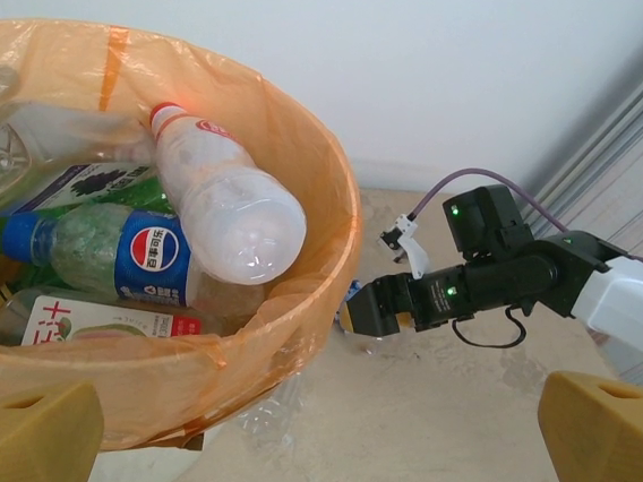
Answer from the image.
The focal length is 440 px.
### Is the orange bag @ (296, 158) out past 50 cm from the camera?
No.

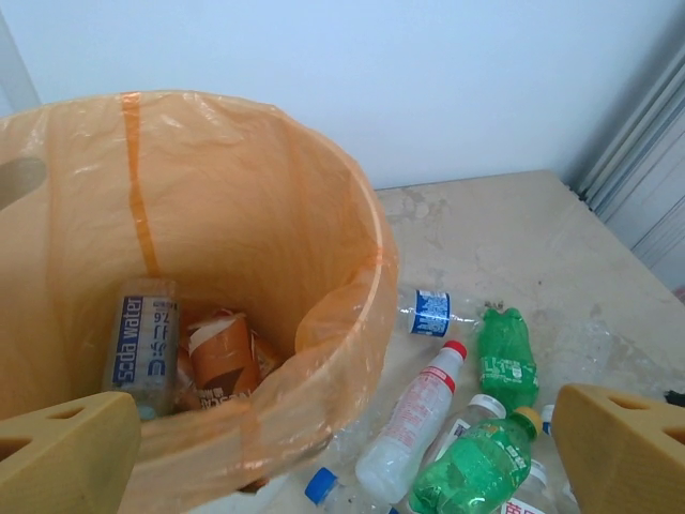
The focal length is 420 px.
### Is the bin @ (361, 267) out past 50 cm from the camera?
No.

